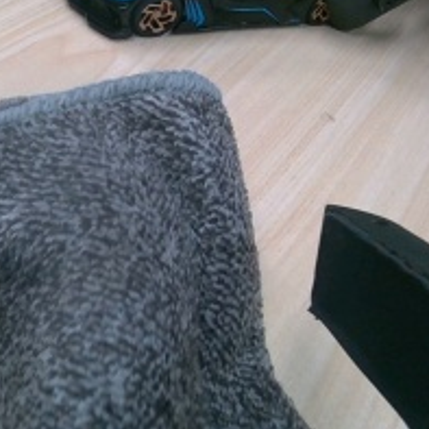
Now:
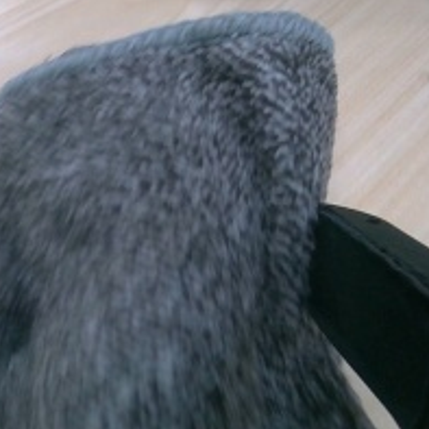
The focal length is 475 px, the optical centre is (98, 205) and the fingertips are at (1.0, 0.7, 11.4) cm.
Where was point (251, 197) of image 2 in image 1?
[181, 226]
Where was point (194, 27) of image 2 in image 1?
[116, 85]
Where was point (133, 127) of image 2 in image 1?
[71, 172]
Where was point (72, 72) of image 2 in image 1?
[9, 126]
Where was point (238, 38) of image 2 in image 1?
[156, 92]
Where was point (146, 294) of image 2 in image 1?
[93, 318]
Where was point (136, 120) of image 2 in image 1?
[72, 166]
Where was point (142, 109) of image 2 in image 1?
[77, 157]
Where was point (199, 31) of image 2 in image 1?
[121, 88]
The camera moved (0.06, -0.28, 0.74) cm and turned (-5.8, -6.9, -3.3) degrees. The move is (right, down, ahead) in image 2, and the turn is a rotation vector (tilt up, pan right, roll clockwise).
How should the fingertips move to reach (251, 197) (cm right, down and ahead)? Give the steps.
Match in image 1: (181, 226)
Lens distortion: small, but the parallax is too slight for a reliable depth
Estimated depth ≈ 9.7 cm
Right of the camera = (x - centre x) × depth / focal length = (251 - 98) × 9.7 / 475 = 3.1 cm
Down from the camera = (y - centre y) × depth / focal length = (197 - 205) × 9.7 / 475 = -0.2 cm
From the fingertips = (right, down, depth) - fingertips = (3.1, -0.2, 9.7) - (1.0, 0.7, 11.4) = (2.1, -0.9, -1.7) cm
Between the fingers? maybe
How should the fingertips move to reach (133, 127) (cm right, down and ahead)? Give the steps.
Match in image 1: (71, 172)
Lens distortion: small
Corrected for the turn = (71, 172) rotated by (5.8, 6.9, 3.3) degrees = (132, 123)
Parallax in y = 123 - 127 = -4 px, too small to triangulate
Estimated depth ≈ 9.8 cm
Right of the camera = (x - centre x) × depth / focal length = (133 - 98) × 9.8 / 475 = 0.7 cm
Down from the camera = (y - centre y) × depth / focal length = (127 - 205) × 9.8 / 475 = -1.6 cm
From the fingertips = (right, down, depth) - fingertips = (0.7, -1.6, 9.8) - (1.0, 0.7, 11.4) = (-0.3, -2.3, -1.6) cm
Between the fingers? no
